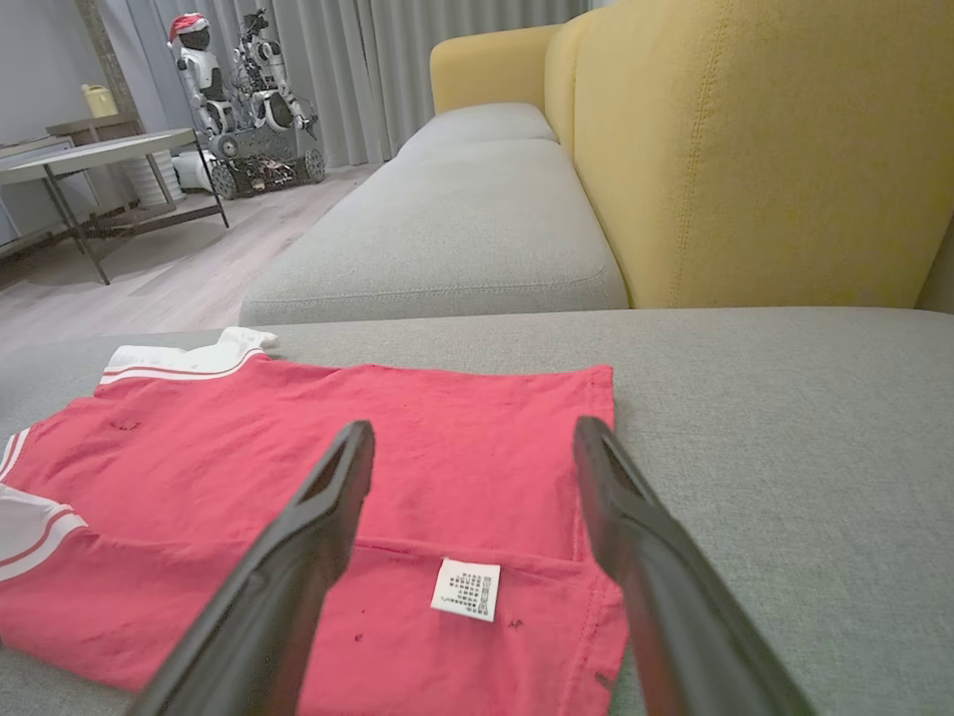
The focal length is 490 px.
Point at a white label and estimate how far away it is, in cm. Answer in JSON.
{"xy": [463, 597], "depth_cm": 20.8}
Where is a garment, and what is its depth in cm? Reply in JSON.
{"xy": [71, 554], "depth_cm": 25.1}
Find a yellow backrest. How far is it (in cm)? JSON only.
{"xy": [780, 110], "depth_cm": 45.9}
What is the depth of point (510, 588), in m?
0.219
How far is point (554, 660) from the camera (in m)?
0.194
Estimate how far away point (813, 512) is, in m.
0.246
